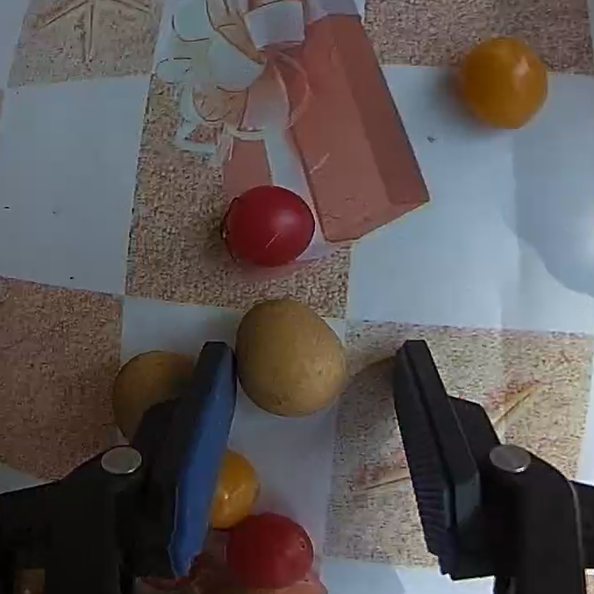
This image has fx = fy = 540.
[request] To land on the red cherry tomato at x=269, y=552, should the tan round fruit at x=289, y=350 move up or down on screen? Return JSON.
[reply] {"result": "down"}
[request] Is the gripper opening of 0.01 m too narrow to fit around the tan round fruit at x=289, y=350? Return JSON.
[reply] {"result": true}
